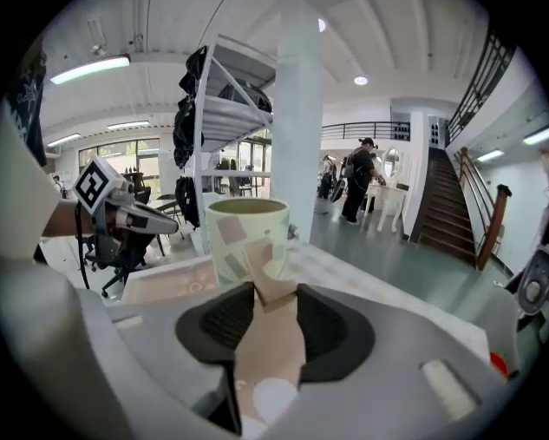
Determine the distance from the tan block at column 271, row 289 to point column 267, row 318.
~181 mm
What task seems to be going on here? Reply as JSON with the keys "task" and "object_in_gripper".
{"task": "handling a small tan piece next to a patterned cup", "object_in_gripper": "small tan block-like piece"}
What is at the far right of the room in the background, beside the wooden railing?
It is a staircase with dark brown steps.
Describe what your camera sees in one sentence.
A gripper with dark fingertips holds a small tan piece in front of a pale green patterned cup on a table, in a large white room with shelving, a staircase and a person standing in the background.
